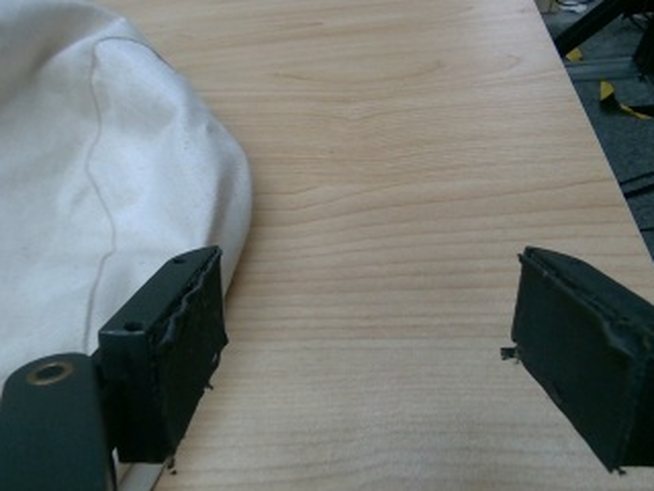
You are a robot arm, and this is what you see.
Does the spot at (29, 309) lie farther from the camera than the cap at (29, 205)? no
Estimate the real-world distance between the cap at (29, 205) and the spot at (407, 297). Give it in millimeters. 167 millimeters
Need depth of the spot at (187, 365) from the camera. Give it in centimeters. 7.6 centimeters
